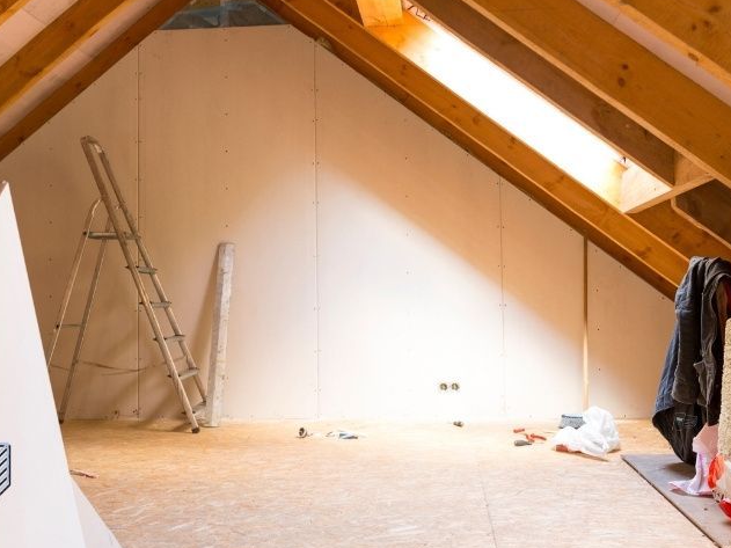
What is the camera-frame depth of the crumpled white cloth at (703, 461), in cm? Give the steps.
Edge pixels: (705, 426), (693, 496)
Physical span across the view ≈ 29.7 cm
Span in pixels = √((705 − 693)² + (496 − 426)²) = 71 px
Focal length ≈ 800 px
Depth = focal length × physical span ÷ span in pixels = 800 × 29.7 ÷ 71 = 334.6 cm
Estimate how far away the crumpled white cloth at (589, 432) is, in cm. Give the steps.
Edge pixels: (551, 440), (620, 440)
Physical span across the view ≈ 37.3 cm
Span in pixels = 620 − 551 = 69 px
Depth = focal length × physical span ÷ span in pixels = 800 × 37.3 ÷ 69 = 432.5 cm
